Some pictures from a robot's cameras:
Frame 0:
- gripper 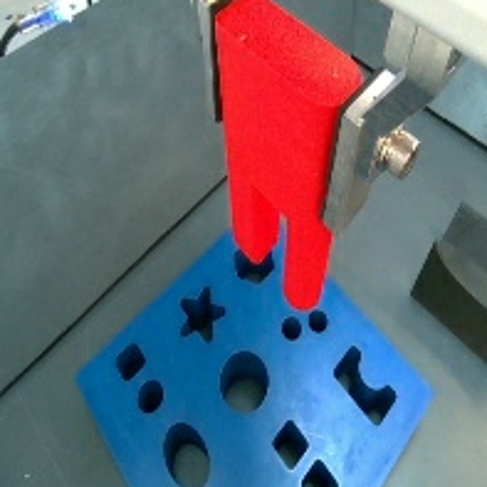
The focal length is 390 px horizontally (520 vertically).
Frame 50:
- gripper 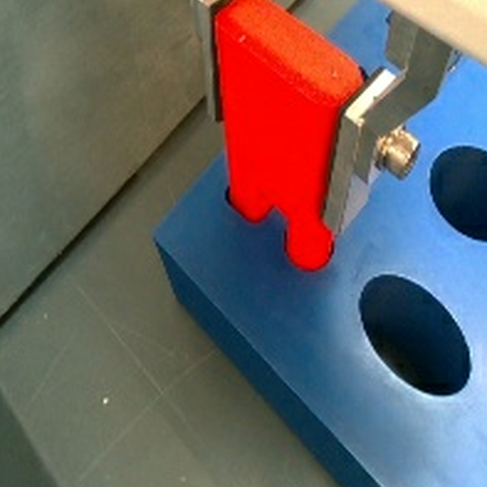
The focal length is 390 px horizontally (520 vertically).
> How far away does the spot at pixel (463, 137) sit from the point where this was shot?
201 mm
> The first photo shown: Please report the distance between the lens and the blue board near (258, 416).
334 mm
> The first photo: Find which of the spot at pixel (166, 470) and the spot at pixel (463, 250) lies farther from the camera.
the spot at pixel (463, 250)
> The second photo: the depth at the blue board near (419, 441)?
144 mm
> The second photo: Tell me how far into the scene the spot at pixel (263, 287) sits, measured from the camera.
172 mm
